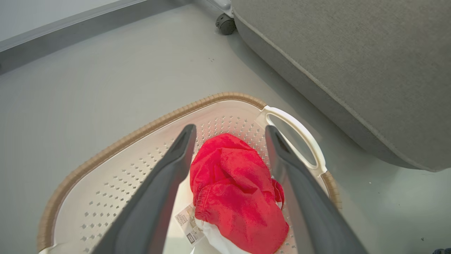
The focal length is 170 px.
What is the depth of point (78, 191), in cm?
18.6
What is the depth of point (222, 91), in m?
0.44
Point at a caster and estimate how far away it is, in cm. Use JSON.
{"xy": [225, 24], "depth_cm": 52.1}
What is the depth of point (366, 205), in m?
0.36
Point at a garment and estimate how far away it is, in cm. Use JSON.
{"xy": [232, 183], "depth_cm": 27.1}
